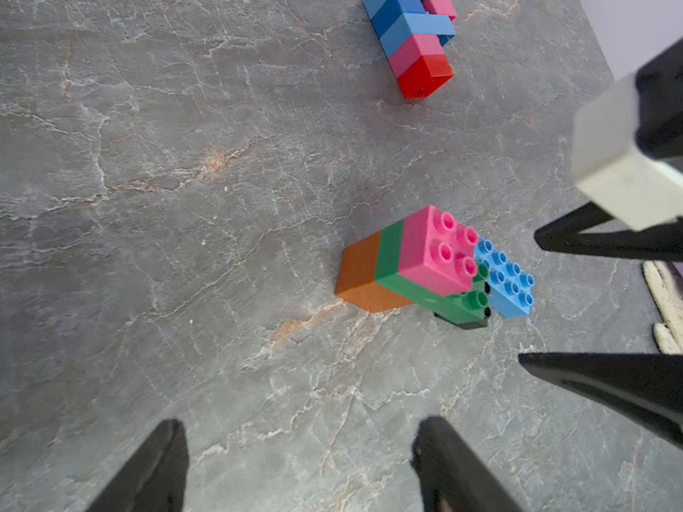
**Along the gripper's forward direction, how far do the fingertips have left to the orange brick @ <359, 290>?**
0.130 metres.

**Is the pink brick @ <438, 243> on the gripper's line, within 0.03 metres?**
No.

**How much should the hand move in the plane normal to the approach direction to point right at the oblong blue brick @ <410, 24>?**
Right: 0.096 metres, up: 0.071 metres.

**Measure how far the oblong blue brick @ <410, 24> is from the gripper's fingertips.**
0.322 metres.

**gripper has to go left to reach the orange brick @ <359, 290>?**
No.

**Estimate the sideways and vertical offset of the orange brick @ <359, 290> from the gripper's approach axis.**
Right: 0.038 metres, down: 0.056 metres.

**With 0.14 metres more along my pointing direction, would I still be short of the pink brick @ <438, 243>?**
No.

